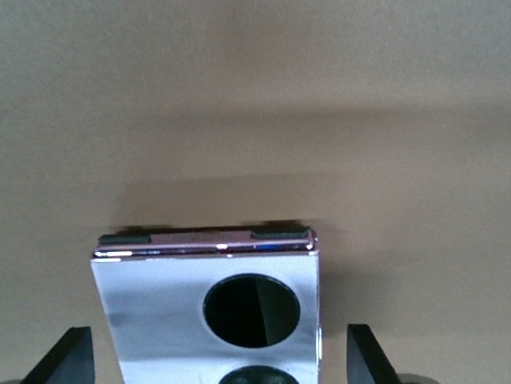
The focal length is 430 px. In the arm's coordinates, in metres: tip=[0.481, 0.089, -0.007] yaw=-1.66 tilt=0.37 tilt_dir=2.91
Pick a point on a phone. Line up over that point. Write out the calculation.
Phone: pixel (213, 307)
Where the gripper would land: (222, 333)
Offset right in the image ≈ 0.000 m
Offset up in the image ≈ 0.025 m
Image right, in the arm's axes = (cos(yaw), sin(yaw)) = (cos(-1.66), sin(-1.66)) = (-0.089, -0.996)
Image up, in the arm's axes = (-sin(yaw), cos(yaw)) = (0.996, -0.089)
Move = offset right × image right + offset up × image up = 0.000 × (-0.089, -0.996) + 0.025 × (0.996, -0.089) = (0.025, -0.002) m
Target = tip + move = (0.481, 0.089) + (0.025, -0.002) = (0.506, 0.087) m
Length of the move = √(0.025² + (-0.002)²) = 0.025 m
Lined up to begin with (within 0.02 m)? 0.025 ≥ 0.02, so no
